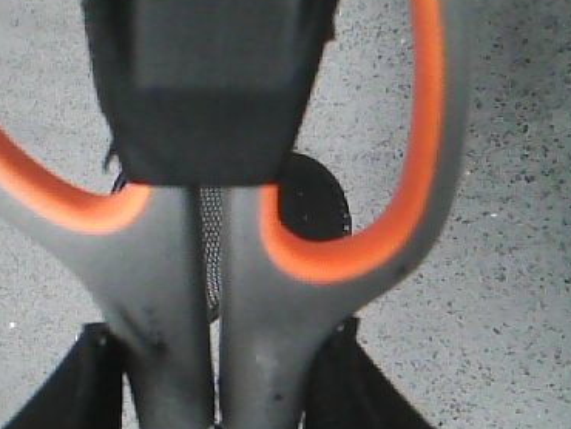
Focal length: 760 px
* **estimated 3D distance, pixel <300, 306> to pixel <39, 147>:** 19 inches.
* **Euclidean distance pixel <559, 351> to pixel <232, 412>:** 10 inches.
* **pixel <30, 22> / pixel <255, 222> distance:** 20 inches.
